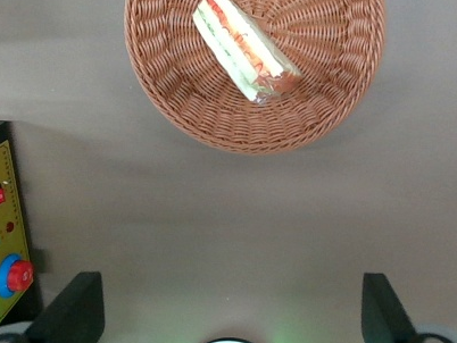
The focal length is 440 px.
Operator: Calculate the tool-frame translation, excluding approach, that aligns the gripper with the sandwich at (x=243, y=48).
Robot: 1.2 cm left, 9.6 cm up.
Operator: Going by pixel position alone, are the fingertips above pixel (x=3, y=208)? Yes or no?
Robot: No.
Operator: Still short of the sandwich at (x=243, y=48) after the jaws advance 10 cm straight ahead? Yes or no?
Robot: Yes.
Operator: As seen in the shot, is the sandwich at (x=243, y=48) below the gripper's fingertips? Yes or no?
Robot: No.
